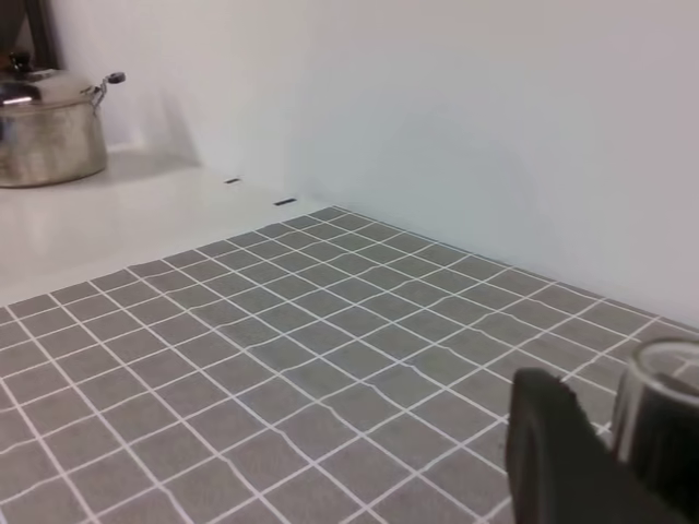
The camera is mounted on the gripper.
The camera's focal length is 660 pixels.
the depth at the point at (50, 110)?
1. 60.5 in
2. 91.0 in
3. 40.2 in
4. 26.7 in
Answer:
3
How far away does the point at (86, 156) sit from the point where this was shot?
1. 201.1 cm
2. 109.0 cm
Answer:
2
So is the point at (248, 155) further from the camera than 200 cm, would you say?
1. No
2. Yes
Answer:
1
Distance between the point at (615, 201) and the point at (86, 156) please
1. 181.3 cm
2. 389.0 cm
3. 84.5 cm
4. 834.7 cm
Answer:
3
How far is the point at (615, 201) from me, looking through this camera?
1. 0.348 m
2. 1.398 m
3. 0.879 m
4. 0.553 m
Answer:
4
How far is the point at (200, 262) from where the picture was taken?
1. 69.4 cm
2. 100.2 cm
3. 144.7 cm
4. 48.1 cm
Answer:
1
